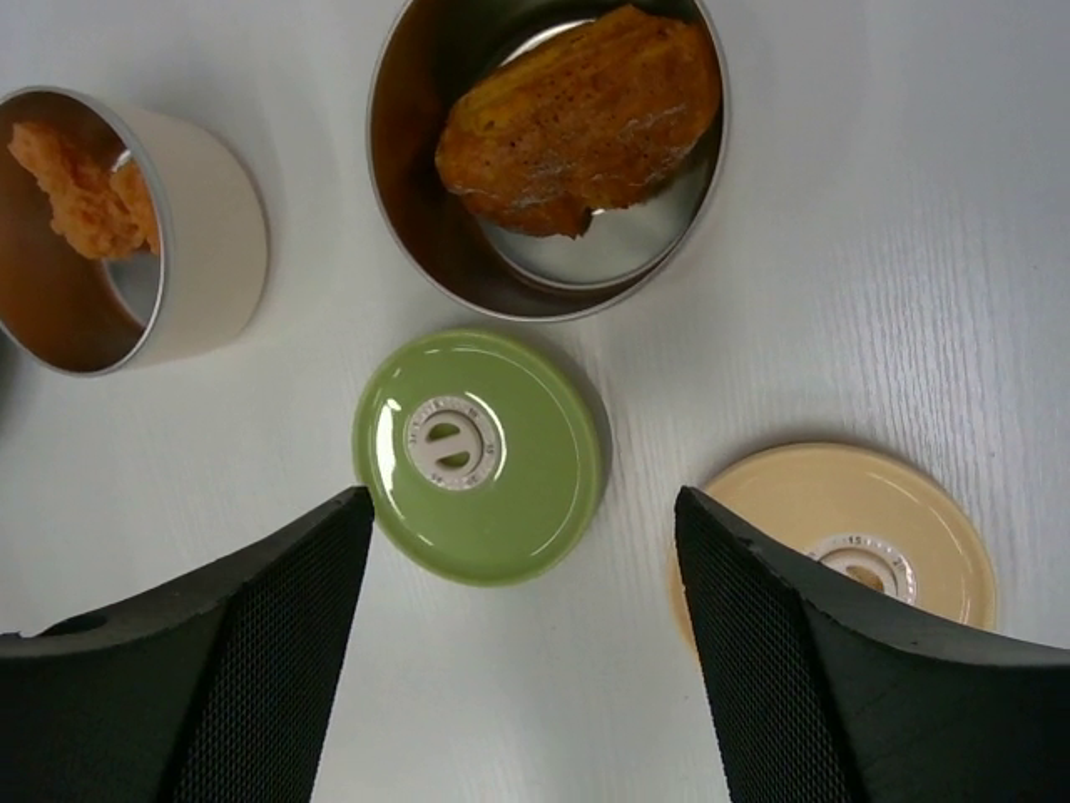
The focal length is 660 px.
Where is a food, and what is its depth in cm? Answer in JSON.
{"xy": [589, 121], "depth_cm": 19.8}
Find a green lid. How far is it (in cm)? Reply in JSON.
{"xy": [477, 455], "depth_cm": 28.7}
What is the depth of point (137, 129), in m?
0.249
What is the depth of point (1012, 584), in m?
0.236
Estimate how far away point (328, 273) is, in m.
0.301
